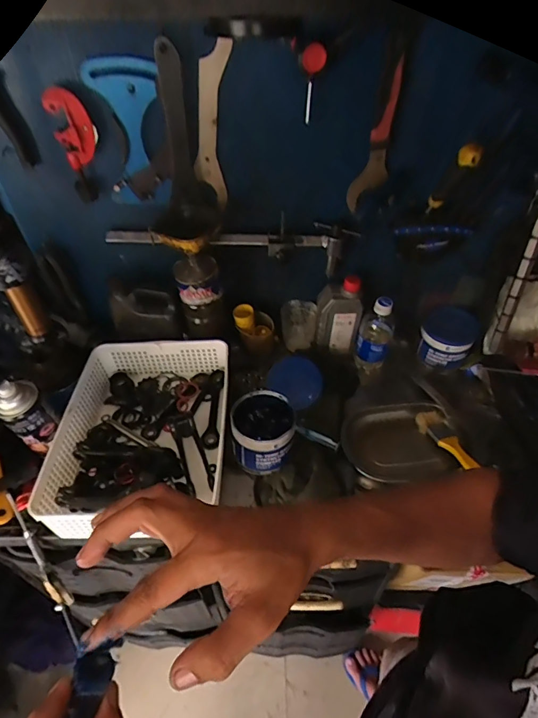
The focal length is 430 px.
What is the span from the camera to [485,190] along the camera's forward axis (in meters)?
0.62

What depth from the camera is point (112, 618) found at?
269mm

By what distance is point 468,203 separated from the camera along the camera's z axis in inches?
26.43

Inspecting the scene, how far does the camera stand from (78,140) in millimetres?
594

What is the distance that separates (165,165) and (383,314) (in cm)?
42.9

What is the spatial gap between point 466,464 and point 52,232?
2.523ft

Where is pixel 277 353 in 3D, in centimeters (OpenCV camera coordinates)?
(1.8, -1.1, 90.1)

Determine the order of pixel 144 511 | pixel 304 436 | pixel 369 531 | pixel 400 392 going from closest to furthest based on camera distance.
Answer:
pixel 144 511 → pixel 369 531 → pixel 304 436 → pixel 400 392

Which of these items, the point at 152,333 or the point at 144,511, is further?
the point at 152,333

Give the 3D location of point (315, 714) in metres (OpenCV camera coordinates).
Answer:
(0.124, 0.947, 1.139)

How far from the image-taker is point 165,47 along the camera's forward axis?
51.6cm

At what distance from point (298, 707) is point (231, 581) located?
1.17m

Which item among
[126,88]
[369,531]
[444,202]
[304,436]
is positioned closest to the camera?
[369,531]

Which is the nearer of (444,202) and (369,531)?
(369,531)

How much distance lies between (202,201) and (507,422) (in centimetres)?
62.6

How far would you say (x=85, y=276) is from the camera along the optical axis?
77.7 centimetres

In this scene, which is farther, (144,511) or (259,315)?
(259,315)

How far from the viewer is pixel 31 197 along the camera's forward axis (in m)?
0.68

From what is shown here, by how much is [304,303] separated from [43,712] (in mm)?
704

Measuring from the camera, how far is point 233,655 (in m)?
0.26

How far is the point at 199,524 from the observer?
303mm

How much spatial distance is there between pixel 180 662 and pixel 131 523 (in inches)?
3.51

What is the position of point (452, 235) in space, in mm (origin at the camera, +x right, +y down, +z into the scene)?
(300, -201, 699)
